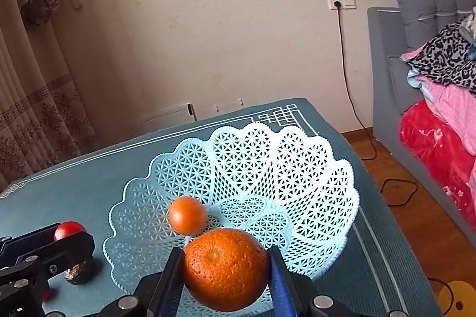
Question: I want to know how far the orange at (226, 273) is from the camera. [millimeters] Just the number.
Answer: 101

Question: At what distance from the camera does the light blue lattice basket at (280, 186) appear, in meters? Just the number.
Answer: 0.27

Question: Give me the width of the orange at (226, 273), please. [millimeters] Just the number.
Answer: 36

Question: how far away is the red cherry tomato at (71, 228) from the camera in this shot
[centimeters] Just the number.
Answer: 15

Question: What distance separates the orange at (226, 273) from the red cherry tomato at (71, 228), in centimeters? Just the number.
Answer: 12

